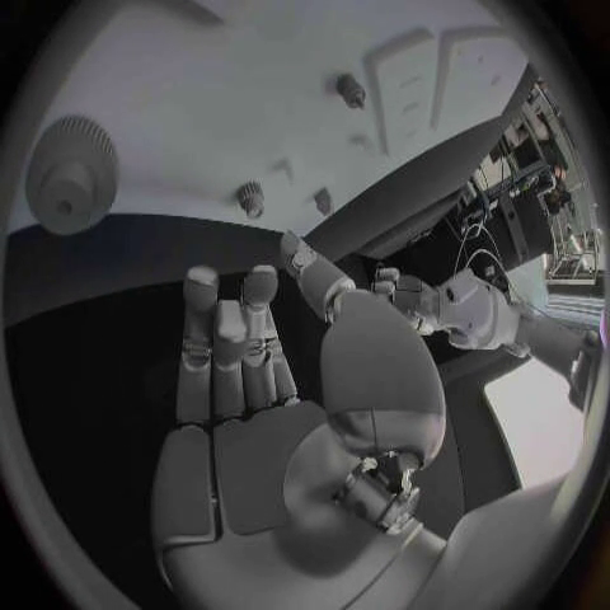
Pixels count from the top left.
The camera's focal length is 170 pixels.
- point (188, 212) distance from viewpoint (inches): 4.6
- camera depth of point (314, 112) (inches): 3.5
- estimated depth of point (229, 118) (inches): 2.8
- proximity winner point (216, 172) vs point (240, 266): point (216, 172)
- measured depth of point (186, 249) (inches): 6.5
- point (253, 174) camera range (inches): 4.7
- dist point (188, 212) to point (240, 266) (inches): 6.6
